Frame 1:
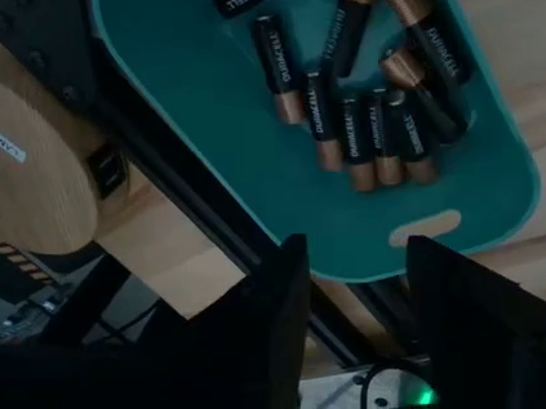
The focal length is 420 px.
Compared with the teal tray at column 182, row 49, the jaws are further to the right in the image.
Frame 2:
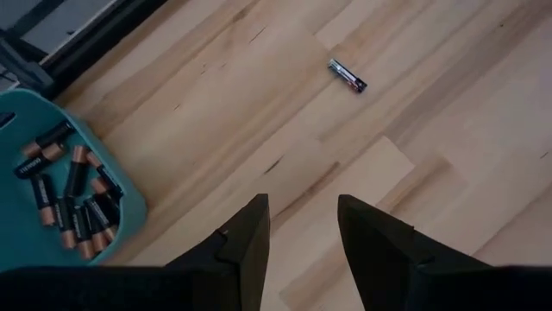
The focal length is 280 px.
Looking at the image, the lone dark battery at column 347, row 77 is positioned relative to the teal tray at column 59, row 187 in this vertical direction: up.
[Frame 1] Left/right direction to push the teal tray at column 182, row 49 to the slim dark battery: right.
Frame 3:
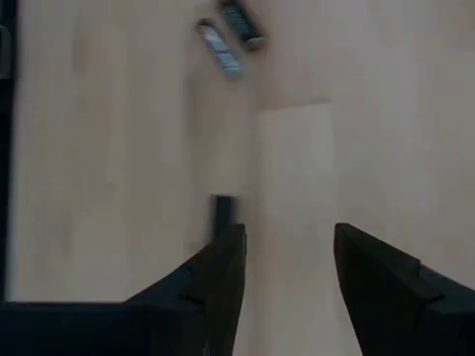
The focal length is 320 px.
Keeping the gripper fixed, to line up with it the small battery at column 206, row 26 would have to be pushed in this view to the right.
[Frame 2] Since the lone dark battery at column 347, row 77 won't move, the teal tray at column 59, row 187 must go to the right in the image to meet it.
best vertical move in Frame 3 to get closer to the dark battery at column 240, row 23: up
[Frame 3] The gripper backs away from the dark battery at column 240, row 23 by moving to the right.
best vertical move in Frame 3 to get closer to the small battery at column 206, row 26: up
